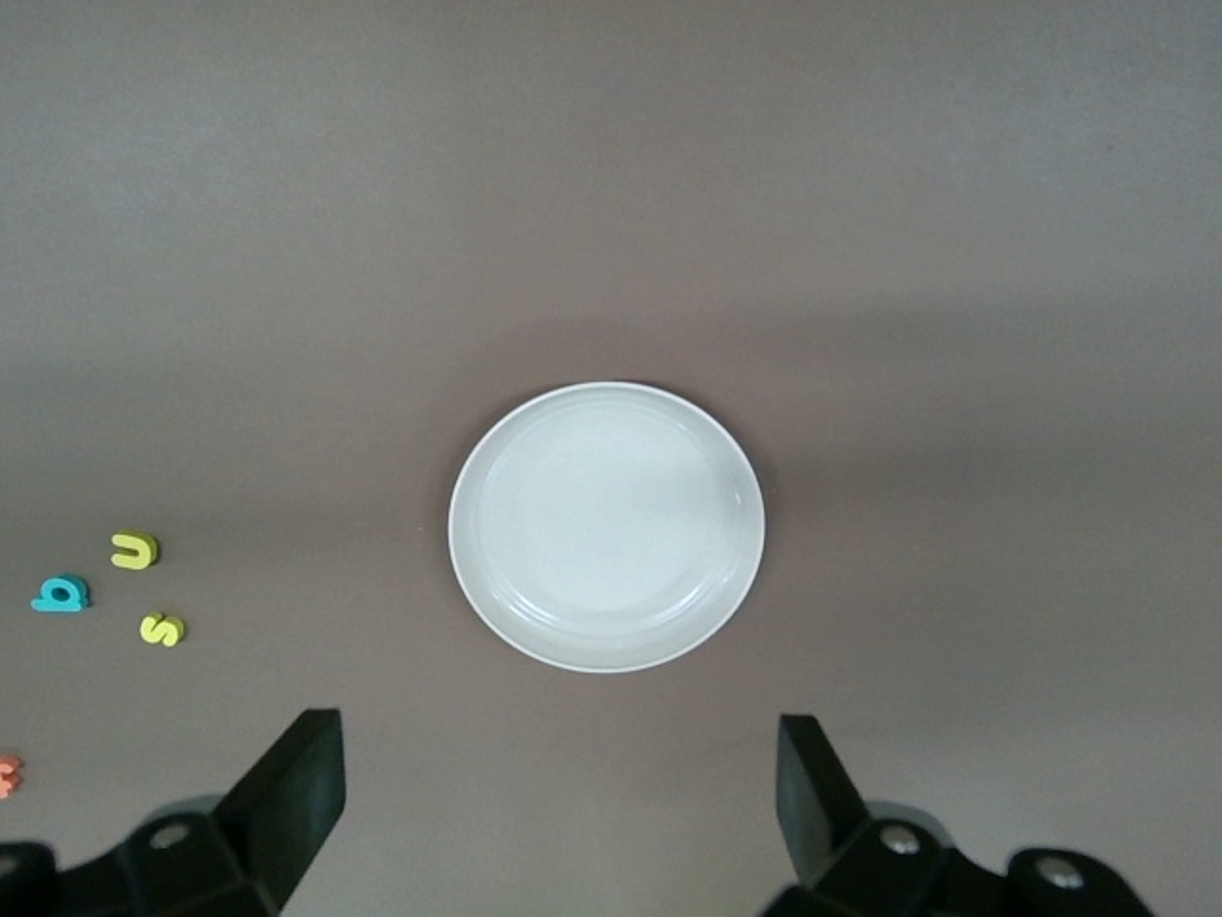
The span of the plate located at (608, 505) from edge to edge is 198 millimeters.
